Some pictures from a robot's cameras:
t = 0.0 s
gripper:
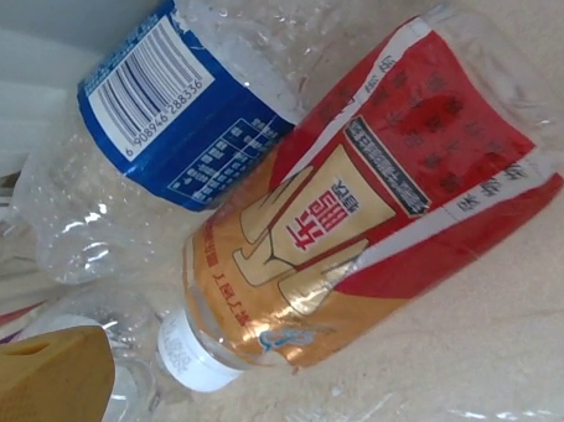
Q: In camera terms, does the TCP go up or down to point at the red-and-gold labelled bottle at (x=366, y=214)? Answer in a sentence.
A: In this camera frame, the fingers aim at the red-and-gold labelled bottle at (x=366, y=214) once they move up.
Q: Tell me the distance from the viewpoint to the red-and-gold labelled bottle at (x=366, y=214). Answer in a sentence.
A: Measured from the camera, the red-and-gold labelled bottle at (x=366, y=214) is 4.4 inches away.
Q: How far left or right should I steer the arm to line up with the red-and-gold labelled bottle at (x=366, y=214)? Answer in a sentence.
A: Seen from the wrist camera, the red-and-gold labelled bottle at (x=366, y=214) is offset from the fingertips by 0.1 inches right.
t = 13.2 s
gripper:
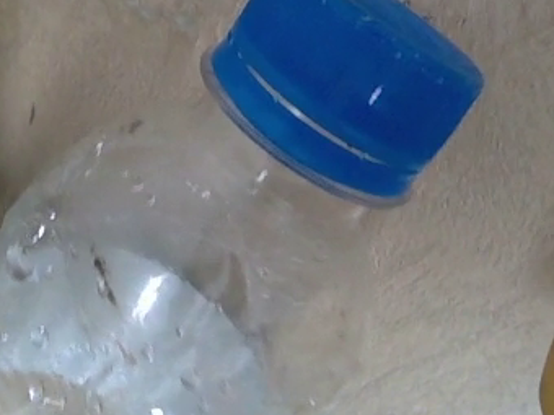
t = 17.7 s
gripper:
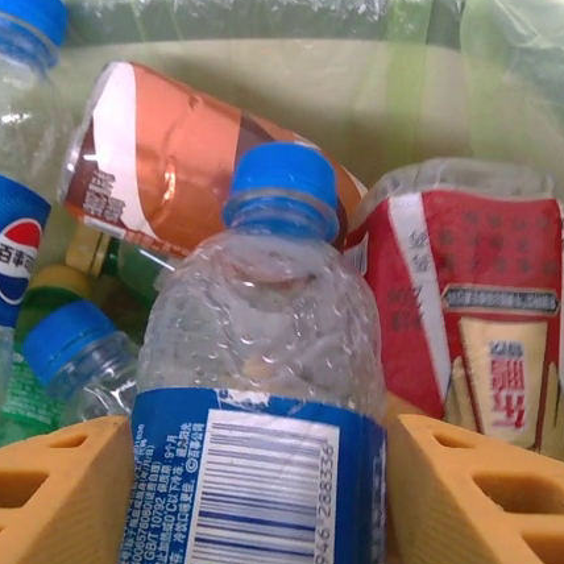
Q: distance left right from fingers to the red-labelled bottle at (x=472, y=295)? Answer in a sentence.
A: The left-right offset of the red-labelled bottle at (x=472, y=295) with respect to the end effector is 1.9 inches right.
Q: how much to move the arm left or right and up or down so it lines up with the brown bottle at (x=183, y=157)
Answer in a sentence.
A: You point straight at the brown bottle at (x=183, y=157) after moving 0.9 inches left and 1.1 inches up.
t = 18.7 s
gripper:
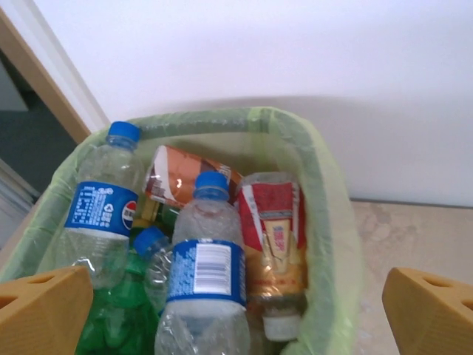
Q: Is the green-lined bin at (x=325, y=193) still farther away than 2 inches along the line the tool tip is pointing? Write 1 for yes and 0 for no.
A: 1
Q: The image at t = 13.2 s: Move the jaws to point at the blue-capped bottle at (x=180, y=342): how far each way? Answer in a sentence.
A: Aiming the tool tip at the blue-capped bottle at (x=180, y=342) without moving forward requires 0.2 inches left and 0.5 inches up.
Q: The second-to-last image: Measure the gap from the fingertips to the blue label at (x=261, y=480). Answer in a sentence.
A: Distance from the claw tips to the blue label at (x=261, y=480) is estimated at 0.4 inches.
